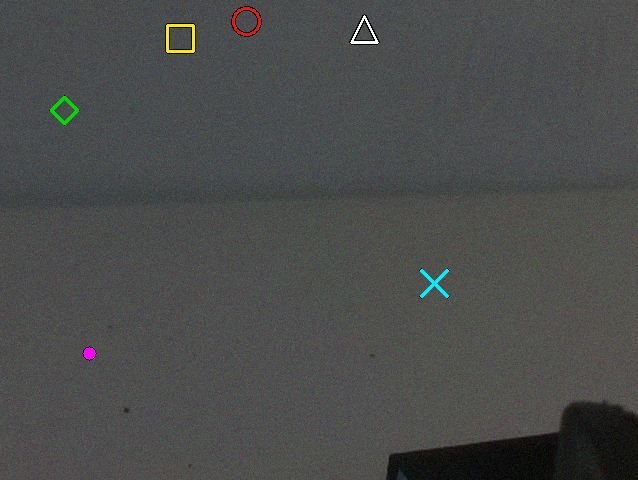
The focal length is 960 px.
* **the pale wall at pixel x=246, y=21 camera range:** 26.9 inches.
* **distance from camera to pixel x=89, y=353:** 20.3 inches.
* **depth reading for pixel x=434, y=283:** 24.5 inches.
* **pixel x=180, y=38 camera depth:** 26.6 inches.
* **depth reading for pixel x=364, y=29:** 27.8 inches.
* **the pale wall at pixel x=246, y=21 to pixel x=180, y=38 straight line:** 1.9 inches.
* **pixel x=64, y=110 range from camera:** 26.8 inches.
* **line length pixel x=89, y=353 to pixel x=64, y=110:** 9.2 inches.
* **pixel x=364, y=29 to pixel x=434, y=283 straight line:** 8.1 inches.
